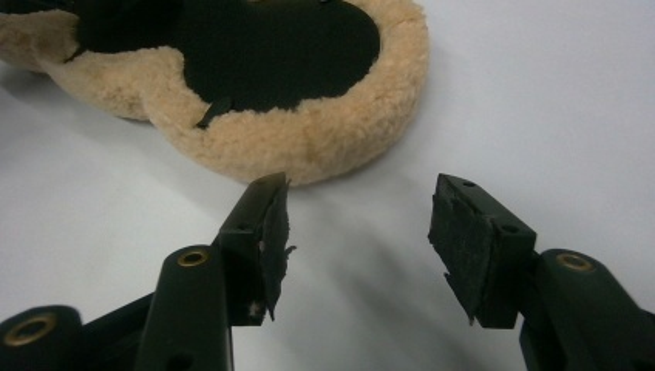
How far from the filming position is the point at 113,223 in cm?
14.4

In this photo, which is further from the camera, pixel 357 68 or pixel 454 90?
pixel 454 90

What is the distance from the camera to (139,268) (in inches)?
5.19

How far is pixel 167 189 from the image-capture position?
14.9 cm

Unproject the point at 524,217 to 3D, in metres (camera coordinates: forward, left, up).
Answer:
(0.123, -0.073, -0.011)

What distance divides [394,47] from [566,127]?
0.082 metres

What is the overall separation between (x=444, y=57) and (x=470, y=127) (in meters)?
0.046

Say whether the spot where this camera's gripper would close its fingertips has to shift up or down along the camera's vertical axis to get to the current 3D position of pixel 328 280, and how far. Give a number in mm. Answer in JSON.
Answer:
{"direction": "down", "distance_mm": 26}

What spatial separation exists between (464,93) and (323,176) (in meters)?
0.082

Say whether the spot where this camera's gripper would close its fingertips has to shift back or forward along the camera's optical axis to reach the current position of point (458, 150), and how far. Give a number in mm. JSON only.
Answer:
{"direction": "forward", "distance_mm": 29}

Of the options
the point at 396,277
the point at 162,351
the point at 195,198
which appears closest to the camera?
the point at 162,351

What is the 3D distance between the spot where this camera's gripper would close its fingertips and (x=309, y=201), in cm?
3.0

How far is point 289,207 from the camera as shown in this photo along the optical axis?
13.7 centimetres

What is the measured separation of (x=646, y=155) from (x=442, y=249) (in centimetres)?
10.6

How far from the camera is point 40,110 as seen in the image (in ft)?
0.614

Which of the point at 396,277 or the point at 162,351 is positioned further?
the point at 396,277

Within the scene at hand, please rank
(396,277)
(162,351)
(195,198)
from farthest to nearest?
1. (195,198)
2. (396,277)
3. (162,351)

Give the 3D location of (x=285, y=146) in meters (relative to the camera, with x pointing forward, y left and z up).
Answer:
(0.119, 0.014, 0.014)

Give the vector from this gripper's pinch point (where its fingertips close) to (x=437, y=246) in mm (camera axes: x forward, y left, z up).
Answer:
(-20, -22, -8)

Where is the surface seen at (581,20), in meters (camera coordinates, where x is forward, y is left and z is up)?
(0.172, -0.132, 0.085)

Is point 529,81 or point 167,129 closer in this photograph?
point 167,129

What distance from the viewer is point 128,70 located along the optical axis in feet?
0.480

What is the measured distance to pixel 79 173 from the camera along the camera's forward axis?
16.0 cm

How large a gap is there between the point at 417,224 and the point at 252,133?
2.76 inches

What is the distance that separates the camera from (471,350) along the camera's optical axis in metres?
0.105

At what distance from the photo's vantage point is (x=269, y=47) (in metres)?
0.149

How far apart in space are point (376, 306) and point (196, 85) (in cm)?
11.2
